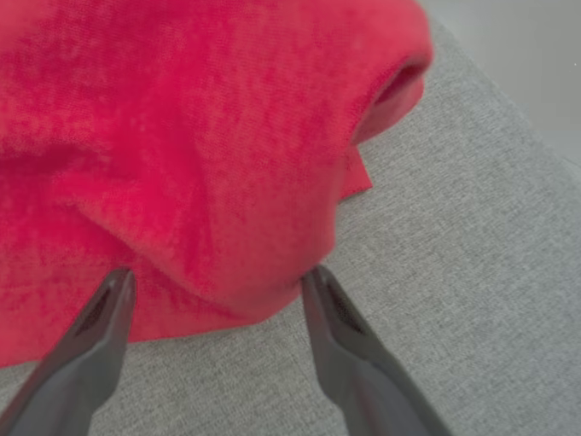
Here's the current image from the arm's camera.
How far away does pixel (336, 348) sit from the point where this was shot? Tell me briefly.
The z-distance from the camera to pixel (336, 348) is 8.5 centimetres.
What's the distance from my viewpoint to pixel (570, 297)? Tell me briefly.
Measured from the camera, pixel (570, 297) is 17.9 centimetres away.
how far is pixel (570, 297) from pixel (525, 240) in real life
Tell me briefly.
Pixel (525, 240) and pixel (570, 297) are 2.6 centimetres apart.
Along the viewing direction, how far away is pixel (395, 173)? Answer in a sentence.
From the viewpoint of this photo, pixel (395, 173) is 18.2 centimetres away.
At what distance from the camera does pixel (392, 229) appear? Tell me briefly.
By my estimate, pixel (392, 229) is 17.4 centimetres from the camera.
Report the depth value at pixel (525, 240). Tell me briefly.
The camera depth at pixel (525, 240) is 18.2 centimetres.
